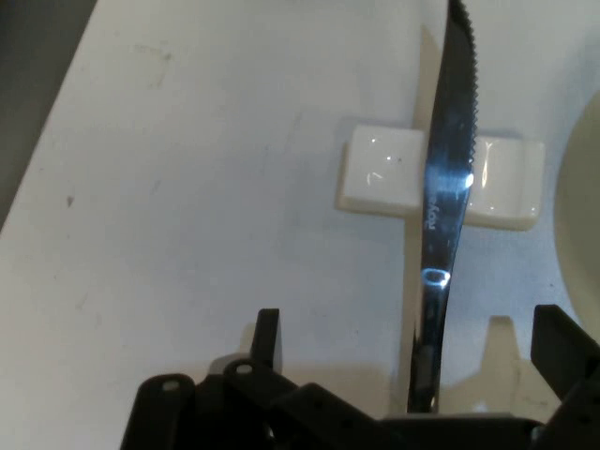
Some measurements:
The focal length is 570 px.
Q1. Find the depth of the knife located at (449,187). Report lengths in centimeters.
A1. approx. 21.5 cm

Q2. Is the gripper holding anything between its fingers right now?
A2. No, it doesn't appear to be

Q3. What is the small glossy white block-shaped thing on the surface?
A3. A cutlery rest

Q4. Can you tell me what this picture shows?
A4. A black gripper is over a white surface where a shiny serrated knife lies across a small white ceramic rest, with the edge of a pale round object at the right.

